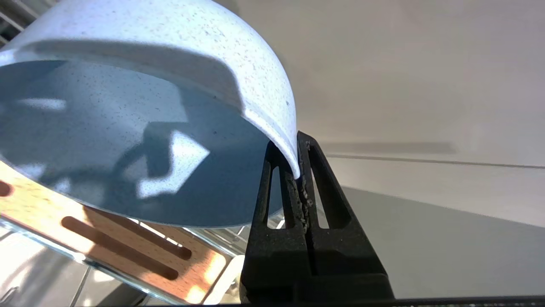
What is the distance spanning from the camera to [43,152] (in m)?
0.137

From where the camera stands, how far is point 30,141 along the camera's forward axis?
5.13 inches

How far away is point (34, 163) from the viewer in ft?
0.441
